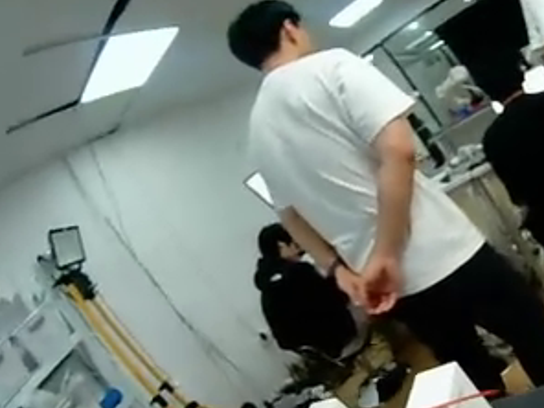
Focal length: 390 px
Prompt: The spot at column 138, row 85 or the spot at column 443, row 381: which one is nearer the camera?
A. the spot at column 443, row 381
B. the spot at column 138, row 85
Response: A

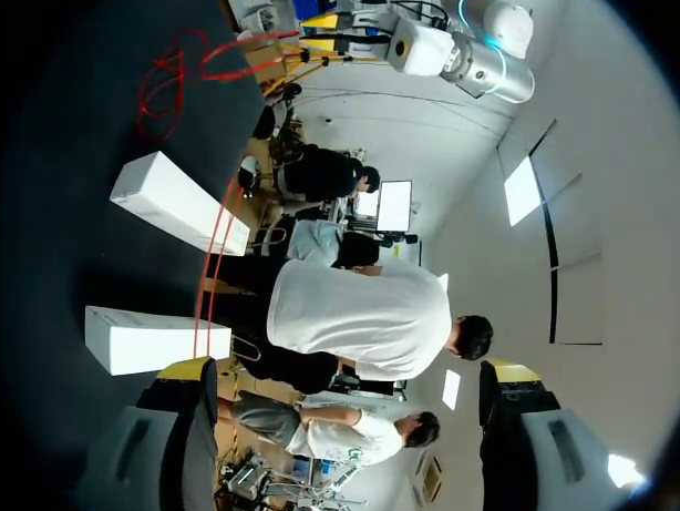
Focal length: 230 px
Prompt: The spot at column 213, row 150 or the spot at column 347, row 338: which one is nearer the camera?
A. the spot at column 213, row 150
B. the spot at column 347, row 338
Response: A

